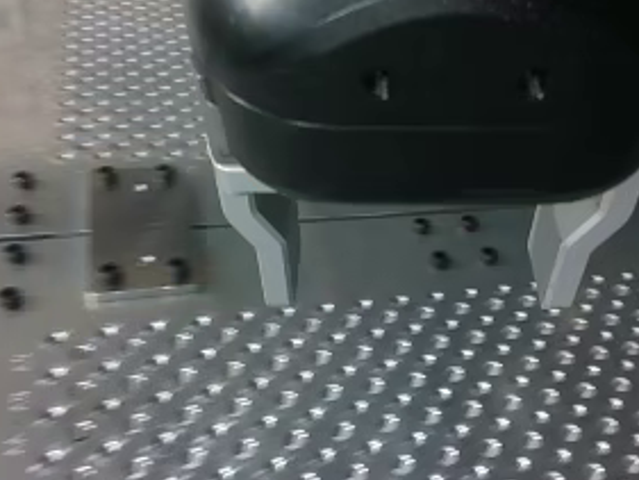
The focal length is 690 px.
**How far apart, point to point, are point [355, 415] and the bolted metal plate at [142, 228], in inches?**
It's about 5.9 in.

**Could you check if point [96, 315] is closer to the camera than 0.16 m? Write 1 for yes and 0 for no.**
0

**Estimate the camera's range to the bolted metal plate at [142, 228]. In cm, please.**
36.2 cm from the camera.

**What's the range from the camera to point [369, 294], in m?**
Maybe 0.351 m.

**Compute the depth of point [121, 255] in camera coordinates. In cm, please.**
Roughly 34.5 cm.

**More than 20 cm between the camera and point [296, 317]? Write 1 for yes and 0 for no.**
1

